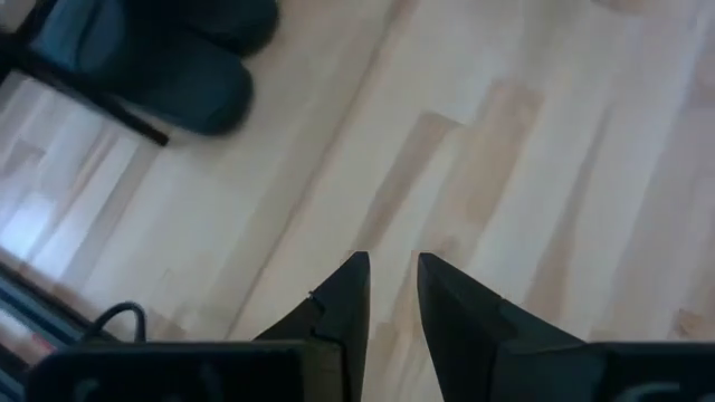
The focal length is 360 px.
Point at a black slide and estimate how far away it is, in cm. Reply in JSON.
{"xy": [142, 57], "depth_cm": 31.5}
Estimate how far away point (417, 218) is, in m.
0.28
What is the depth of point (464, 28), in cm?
30.7
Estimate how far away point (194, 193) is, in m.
0.31
